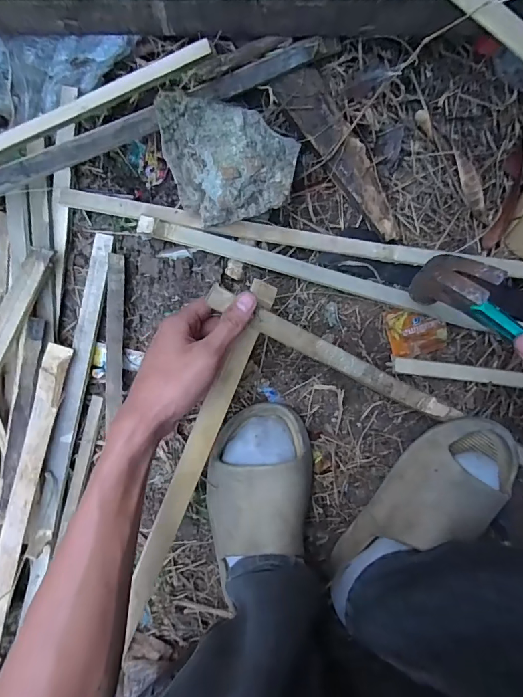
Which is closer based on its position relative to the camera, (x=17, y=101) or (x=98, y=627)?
(x=98, y=627)

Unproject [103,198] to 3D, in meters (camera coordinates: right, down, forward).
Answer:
(-0.151, -0.143, 0.397)

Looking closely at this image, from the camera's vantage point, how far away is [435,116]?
431 mm

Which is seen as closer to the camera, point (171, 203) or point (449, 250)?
point (171, 203)

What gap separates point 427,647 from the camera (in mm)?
347

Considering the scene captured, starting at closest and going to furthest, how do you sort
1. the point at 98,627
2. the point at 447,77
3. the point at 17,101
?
the point at 98,627
the point at 17,101
the point at 447,77

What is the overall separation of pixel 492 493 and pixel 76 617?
0.39 m

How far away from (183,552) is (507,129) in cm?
60.9

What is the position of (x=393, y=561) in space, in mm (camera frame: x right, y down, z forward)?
(131, 211, 410)

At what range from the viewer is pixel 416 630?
1.179 feet

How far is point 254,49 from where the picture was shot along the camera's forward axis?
35.4 centimetres

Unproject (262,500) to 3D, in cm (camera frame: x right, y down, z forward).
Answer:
(0.1, 15.2, 41.5)

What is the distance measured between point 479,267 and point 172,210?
27.9 centimetres

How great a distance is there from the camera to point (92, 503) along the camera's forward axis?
292mm

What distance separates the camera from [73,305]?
0.44m

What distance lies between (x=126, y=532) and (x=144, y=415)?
84mm

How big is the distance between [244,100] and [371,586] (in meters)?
0.49

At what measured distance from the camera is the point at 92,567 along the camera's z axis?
0.28 meters

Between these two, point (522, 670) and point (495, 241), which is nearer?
point (522, 670)

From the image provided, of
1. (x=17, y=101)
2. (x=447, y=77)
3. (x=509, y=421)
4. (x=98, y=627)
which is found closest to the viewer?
(x=98, y=627)

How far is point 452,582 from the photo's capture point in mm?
344

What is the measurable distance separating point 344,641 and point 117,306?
423mm

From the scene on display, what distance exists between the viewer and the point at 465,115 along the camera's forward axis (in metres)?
0.43
